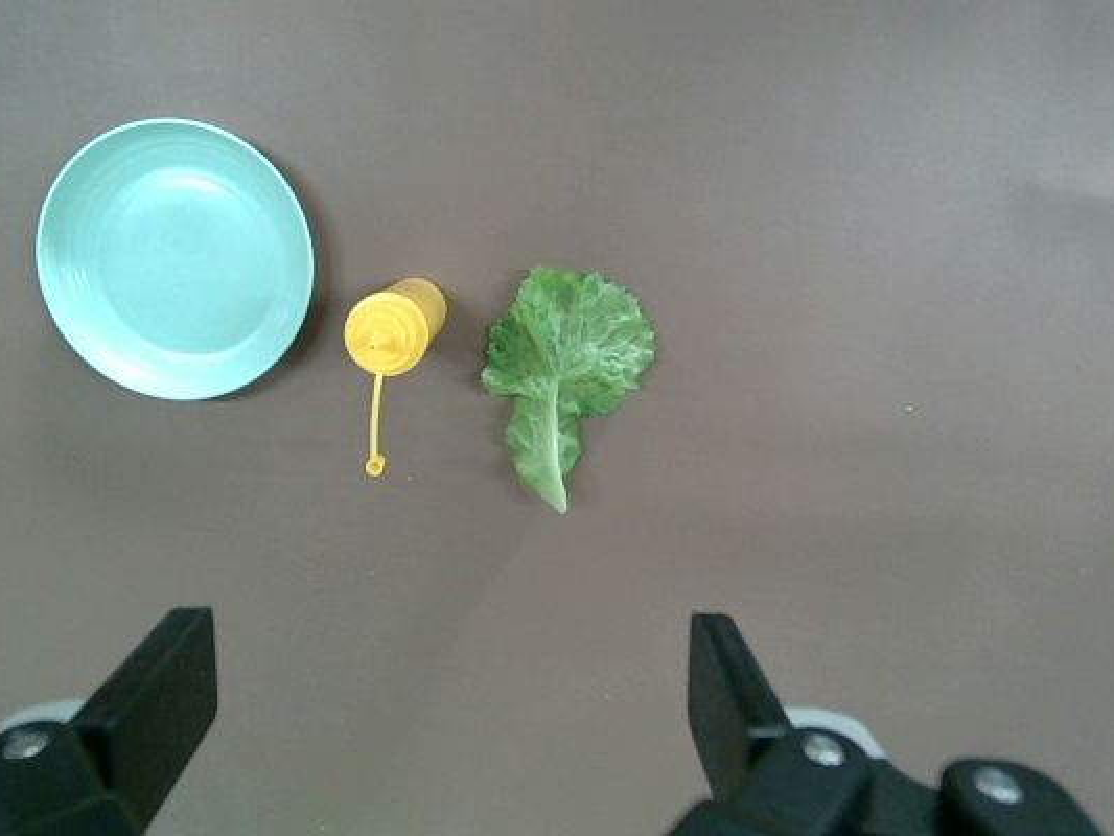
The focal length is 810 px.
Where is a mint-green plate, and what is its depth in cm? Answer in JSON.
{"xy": [176, 245], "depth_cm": 59.2}
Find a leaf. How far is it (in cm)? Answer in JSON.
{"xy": [571, 350], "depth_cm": 58.2}
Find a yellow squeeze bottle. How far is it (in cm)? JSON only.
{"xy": [393, 324], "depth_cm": 44.8}
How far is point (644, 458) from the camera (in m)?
0.614
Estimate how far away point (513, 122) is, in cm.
57.7
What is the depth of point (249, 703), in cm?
65.3
